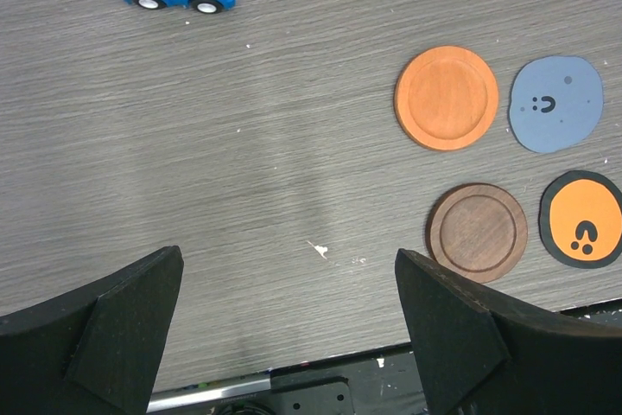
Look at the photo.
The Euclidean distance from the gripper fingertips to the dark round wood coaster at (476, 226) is 24cm.
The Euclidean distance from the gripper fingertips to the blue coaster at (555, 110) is 31cm.
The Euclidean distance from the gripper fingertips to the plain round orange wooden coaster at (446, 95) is 25cm.
